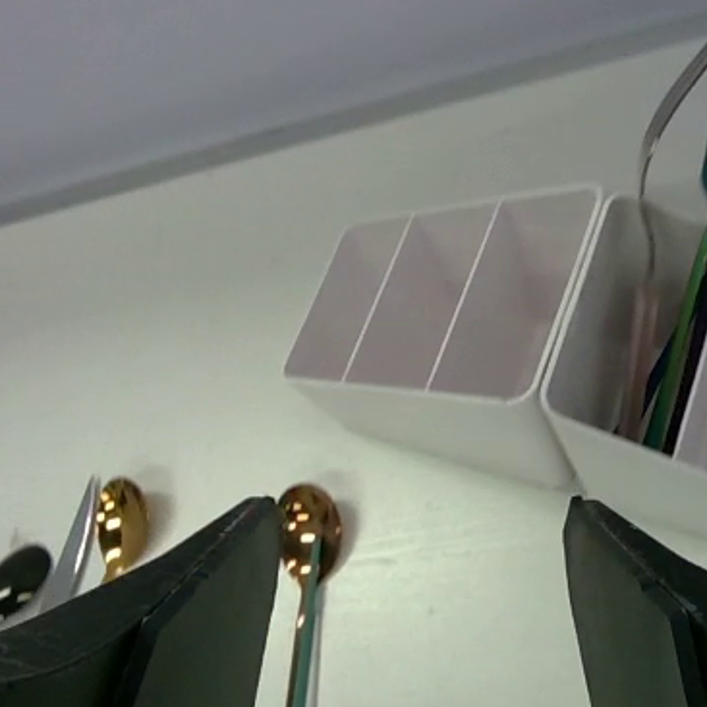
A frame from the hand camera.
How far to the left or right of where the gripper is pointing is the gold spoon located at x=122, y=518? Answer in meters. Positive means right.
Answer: -0.170
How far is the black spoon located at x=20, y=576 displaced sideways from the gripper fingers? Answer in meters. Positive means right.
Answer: -0.242
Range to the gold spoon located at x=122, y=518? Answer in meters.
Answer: 0.434
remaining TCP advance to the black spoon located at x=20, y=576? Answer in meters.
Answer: 0.139
